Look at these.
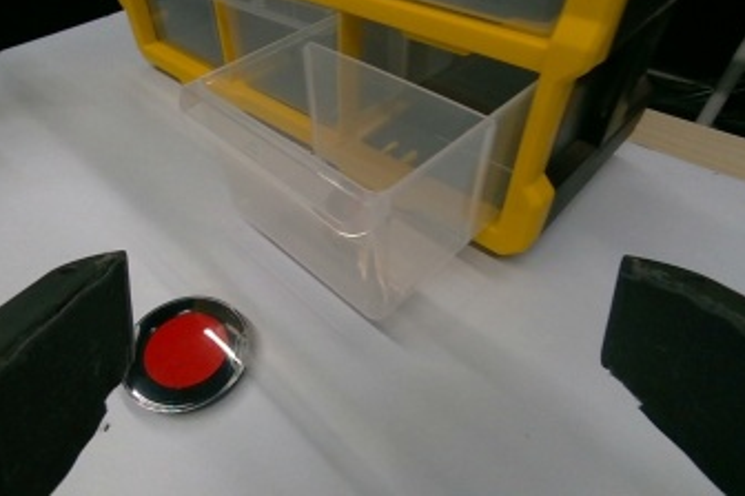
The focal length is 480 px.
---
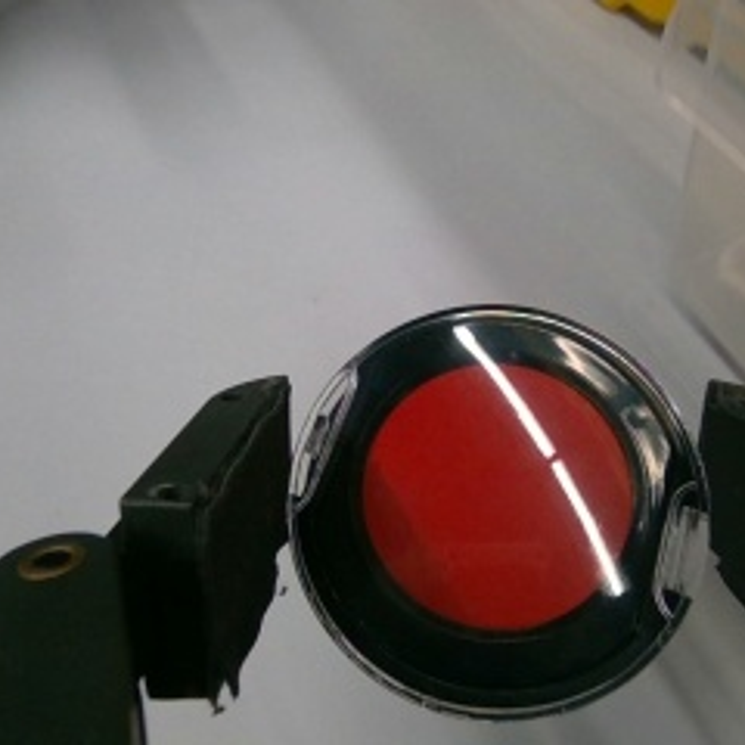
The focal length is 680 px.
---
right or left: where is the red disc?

right

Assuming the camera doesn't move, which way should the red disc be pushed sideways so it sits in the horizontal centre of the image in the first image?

right

